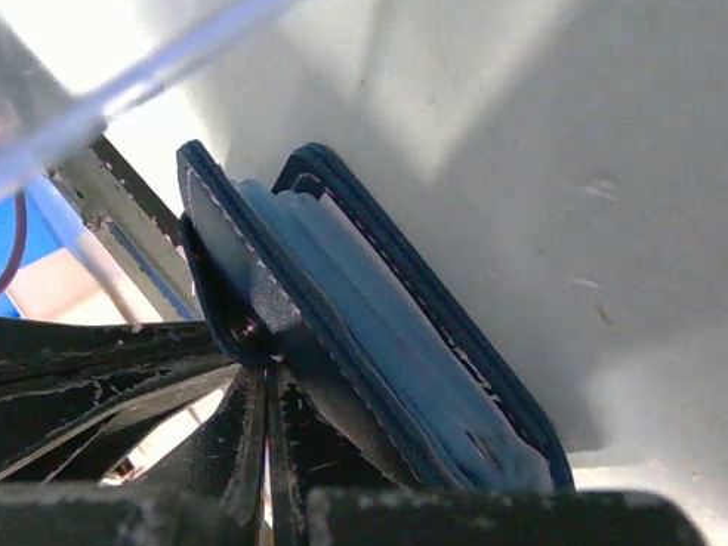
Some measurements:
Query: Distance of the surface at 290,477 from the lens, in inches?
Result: Roughly 3.1 in
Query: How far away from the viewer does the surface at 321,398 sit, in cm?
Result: Roughly 10.9 cm
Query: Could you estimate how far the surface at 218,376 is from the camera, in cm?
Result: Roughly 14.7 cm
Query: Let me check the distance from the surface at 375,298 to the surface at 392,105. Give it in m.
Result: Roughly 0.030 m
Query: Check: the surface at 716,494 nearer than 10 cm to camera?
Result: Yep
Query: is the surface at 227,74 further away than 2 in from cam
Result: Yep
